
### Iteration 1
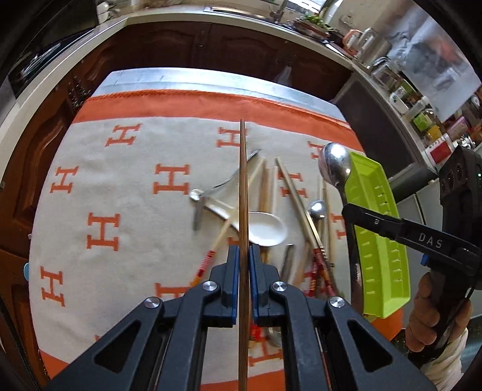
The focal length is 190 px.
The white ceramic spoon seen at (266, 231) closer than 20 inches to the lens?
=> Yes.
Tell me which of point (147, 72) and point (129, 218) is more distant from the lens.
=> Point (147, 72), I'd say.

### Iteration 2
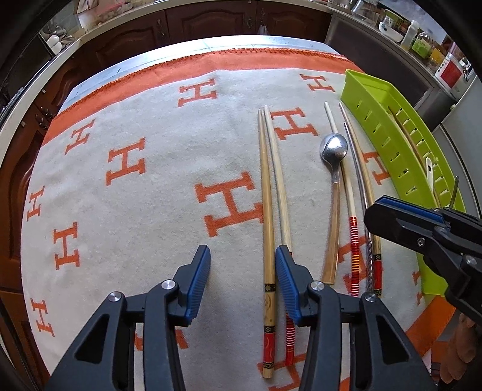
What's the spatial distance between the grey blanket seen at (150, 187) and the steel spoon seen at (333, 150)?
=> About 6.7 inches.
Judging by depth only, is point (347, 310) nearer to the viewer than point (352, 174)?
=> Yes.
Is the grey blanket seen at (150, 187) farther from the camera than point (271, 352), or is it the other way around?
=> The grey blanket seen at (150, 187) is farther.

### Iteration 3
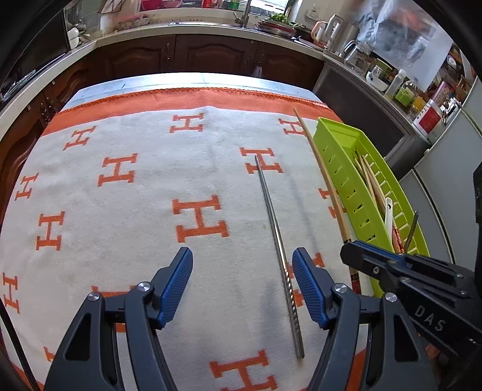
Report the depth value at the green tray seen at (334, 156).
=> Its depth is about 8.9 inches.
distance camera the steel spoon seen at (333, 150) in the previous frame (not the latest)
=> I'd say 6.1 inches.
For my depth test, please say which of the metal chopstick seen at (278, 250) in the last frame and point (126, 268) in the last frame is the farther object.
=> The metal chopstick seen at (278, 250) in the last frame, I'd say.
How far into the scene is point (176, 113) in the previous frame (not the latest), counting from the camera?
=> About 7.0 inches from the camera.
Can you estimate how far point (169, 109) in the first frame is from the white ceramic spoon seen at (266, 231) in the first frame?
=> Close to 9.9 inches.
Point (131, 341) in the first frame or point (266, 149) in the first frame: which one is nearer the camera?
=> I'd say point (131, 341) in the first frame.
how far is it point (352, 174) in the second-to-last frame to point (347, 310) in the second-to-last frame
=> About 5.4 inches apart.
